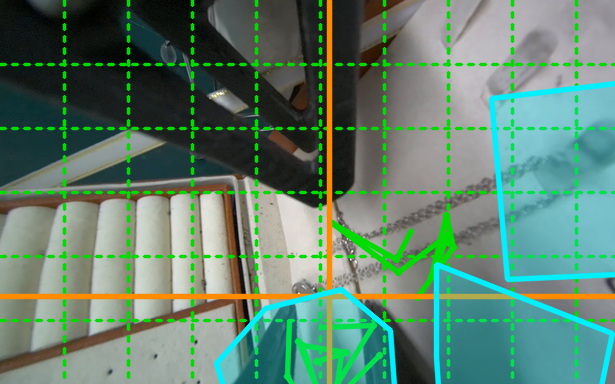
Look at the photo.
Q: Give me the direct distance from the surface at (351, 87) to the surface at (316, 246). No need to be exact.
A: about 9cm
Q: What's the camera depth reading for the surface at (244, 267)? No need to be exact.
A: about 15cm
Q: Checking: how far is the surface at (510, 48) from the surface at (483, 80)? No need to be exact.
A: about 1cm
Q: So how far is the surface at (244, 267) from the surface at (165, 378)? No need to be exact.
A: about 6cm
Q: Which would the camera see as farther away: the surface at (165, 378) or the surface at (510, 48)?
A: the surface at (165, 378)
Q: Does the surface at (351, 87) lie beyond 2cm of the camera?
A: yep
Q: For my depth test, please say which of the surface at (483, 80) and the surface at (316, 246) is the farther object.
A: the surface at (316, 246)
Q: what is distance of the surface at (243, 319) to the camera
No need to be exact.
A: about 14cm
